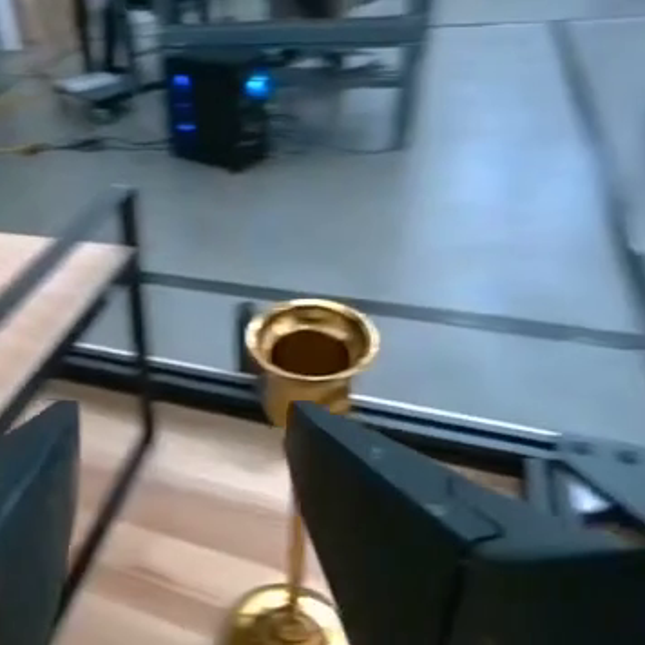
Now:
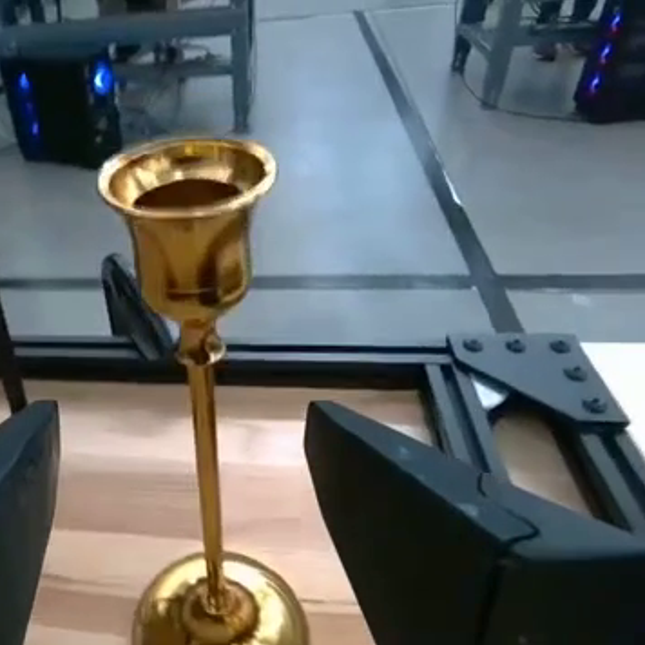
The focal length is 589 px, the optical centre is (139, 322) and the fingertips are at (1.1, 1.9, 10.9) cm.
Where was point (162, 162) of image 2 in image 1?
[292, 319]
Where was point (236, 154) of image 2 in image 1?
[351, 325]
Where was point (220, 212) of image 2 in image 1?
[330, 379]
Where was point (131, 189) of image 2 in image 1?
[268, 341]
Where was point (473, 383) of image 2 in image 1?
[572, 485]
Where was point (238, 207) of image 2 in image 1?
[344, 377]
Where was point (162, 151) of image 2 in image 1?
[293, 310]
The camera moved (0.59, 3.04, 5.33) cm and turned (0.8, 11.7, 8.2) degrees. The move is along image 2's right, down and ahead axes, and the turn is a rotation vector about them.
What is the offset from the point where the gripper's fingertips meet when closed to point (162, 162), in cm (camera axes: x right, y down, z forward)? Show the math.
Same point in image 1: (292, 319)
Lens distortion: small
With the camera's turn undone = (292, 319) rotated by (-0.8, -11.7, -8.2) degrees = (167, 315)
Shift in y = 315 − 162 = 153 px
Pixels from centre = 315 − 322 = -7 px
Depth = (focal length × move down − pixels from centre × move ahead) / shift = (589 × 3.04 − (-7) × 5.33) / 153 = (1790.56 − (-37.31)) / 153 = 1827.87 / 153 = 11.9 cm
Right of the camera = (x − centre x) × depth / focal length = (162 − 139) × 11.9 / 589 = 0.5 cm
Down from the camera = (y − centre y) × depth / focal length = (162 − 322) × 11.9 / 589 = -3.2 cm
Offset = (right, down, depth) − fingertips = (0.5, -3.2, 11.9) − (1.1, 1.9, 10.9) = (-0.6, -5.1, 1.0) cm
Between the fingers? no
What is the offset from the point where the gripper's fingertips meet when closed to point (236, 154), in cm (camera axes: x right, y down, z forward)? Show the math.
Same point in image 1: (351, 325)
Lens distortion: small
With the camera's turn undone = (351, 325) rotated by (-0.8, -11.7, -8.2) degrees = (222, 312)
Shift in y = 312 − 154 = 158 px
Pixels from centre = 312 − 322 = -10 px
Depth = (focal length × move down − pixels from centre × move ahead) / shift = (589 × 3.04 − (-10) × 5.33) / 158 = (1790.56 − (-53.3)) / 158 = 1843.86 / 158 = 11.7 cm
Right of the camera = (x − centre x) × depth / focal length = (236 − 139) × 11.7 / 589 = 1.9 cm
Down from the camera = (y − centre y) × depth / focal length = (154 − 322) × 11.7 / 589 = -3.3 cm
Offset = (right, down, depth) − fingertips = (1.9, -3.3, 11.7) − (1.1, 1.9, 10.9) = (0.8, -5.2, 0.8) cm
Between the fingers? no
